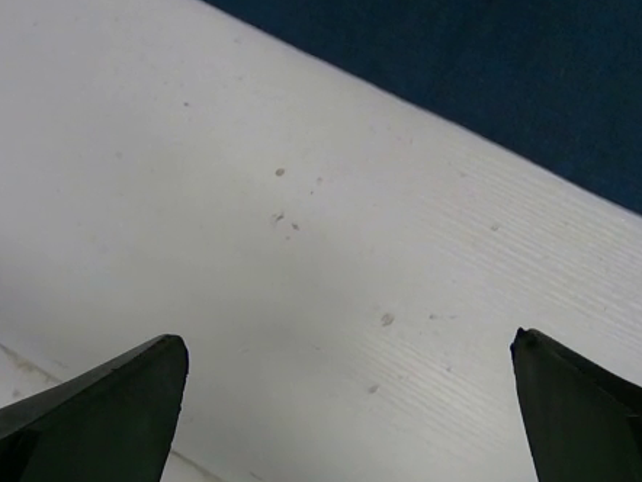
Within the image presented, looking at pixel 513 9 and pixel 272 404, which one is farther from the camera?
pixel 272 404

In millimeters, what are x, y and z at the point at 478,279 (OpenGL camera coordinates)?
(91, -22, -323)

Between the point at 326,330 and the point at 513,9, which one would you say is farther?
the point at 326,330

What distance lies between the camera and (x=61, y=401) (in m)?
0.100

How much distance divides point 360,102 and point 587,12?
126 mm

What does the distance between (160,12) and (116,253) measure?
0.496 ft

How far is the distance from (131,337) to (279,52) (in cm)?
20.8

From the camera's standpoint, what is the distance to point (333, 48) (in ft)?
1.063

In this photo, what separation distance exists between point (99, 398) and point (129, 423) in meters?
0.014

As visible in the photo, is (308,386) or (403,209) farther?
(308,386)

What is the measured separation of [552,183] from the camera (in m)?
0.304

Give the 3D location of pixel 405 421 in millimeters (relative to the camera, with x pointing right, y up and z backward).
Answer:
(53, -112, -348)

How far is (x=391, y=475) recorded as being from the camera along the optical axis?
356 mm

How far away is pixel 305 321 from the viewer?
0.356 m

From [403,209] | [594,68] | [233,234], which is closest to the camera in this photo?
[594,68]

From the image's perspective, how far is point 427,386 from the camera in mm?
341

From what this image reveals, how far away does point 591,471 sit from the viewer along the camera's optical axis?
9.2cm

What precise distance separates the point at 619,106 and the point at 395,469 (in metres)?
0.249

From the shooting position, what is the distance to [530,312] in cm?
31.8

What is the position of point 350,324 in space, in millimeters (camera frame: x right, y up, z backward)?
(18, -51, -348)

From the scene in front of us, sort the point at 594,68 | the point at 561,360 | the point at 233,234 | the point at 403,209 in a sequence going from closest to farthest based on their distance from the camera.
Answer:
the point at 561,360 → the point at 594,68 → the point at 403,209 → the point at 233,234

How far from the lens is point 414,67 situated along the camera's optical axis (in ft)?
1.027
